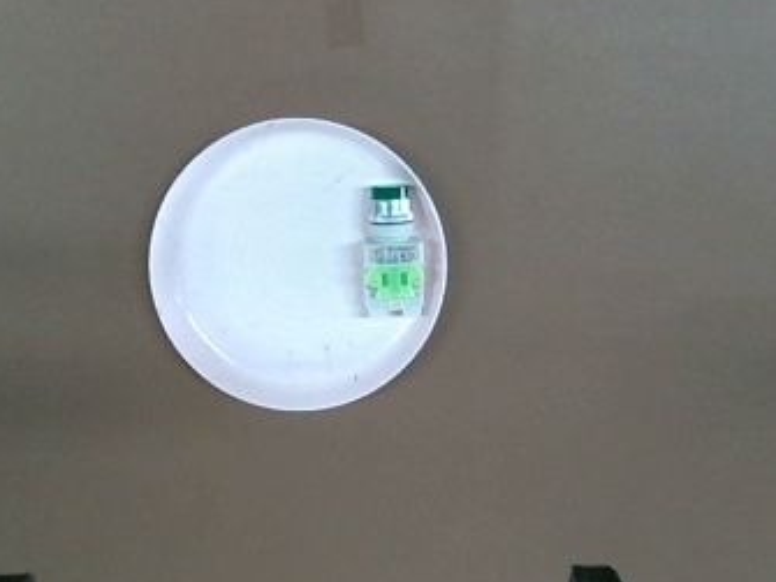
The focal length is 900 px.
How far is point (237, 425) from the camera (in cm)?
59.0
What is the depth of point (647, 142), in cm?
57.1
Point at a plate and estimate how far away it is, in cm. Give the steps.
Position in the image: (258, 228)
Opposite edges: (149, 264), (445, 264)
Size in pixels = 445 - 149 = 296 px
Actual size ≈ 18.6 cm
Distance = focal length * actual size / size in pixels = 900 * 18.6 / 296 = 56.6 cm
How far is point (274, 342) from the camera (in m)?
0.581
